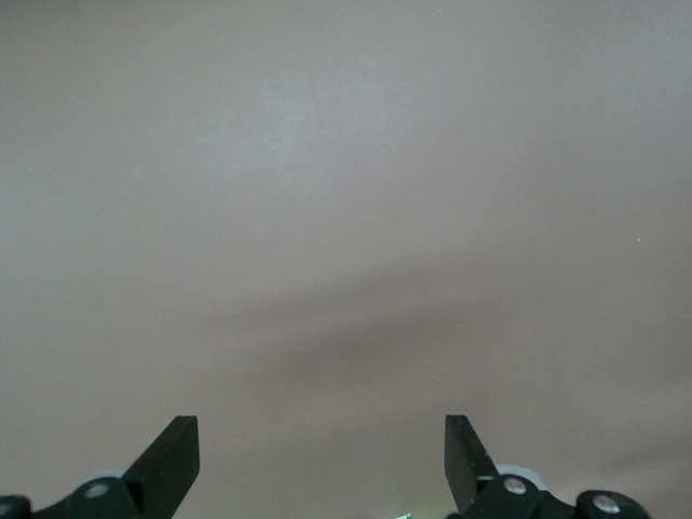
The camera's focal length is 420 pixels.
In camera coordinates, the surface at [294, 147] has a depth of 22 in.
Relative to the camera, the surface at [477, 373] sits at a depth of 24 in.
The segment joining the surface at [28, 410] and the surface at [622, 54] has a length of 38 in.
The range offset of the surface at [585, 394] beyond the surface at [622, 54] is 4 in.
